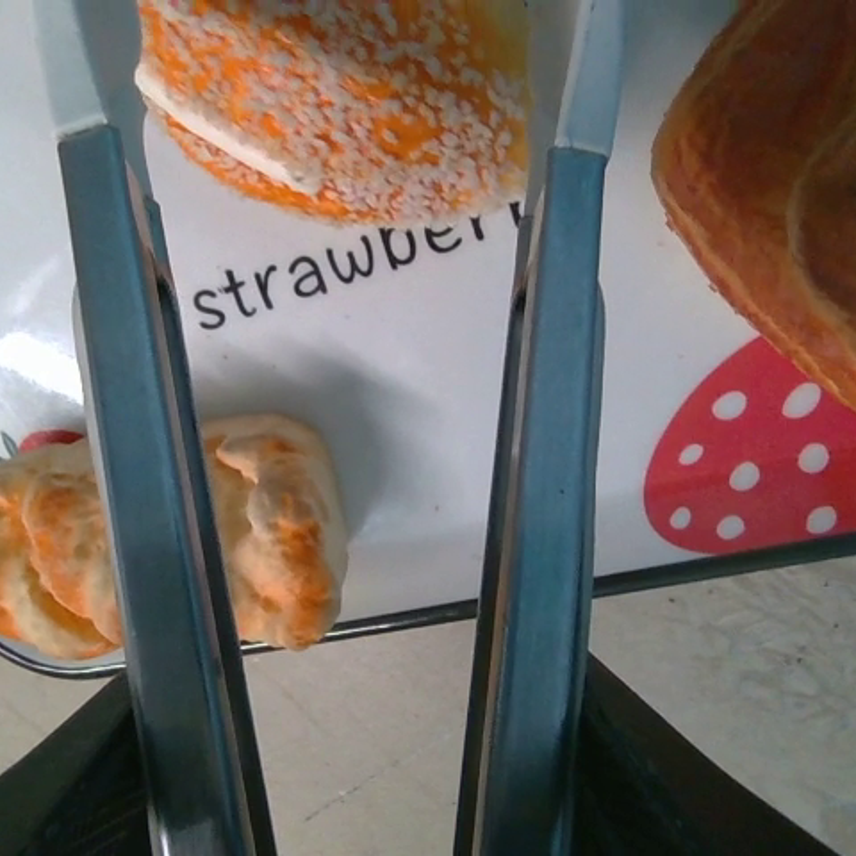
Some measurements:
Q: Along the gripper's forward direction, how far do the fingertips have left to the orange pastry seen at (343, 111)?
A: Roughly 3.1 inches.
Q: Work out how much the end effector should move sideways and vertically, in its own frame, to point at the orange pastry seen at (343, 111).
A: Left 0.2 inches / up 2.5 inches.
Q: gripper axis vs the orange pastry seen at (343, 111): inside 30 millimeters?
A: Nope.
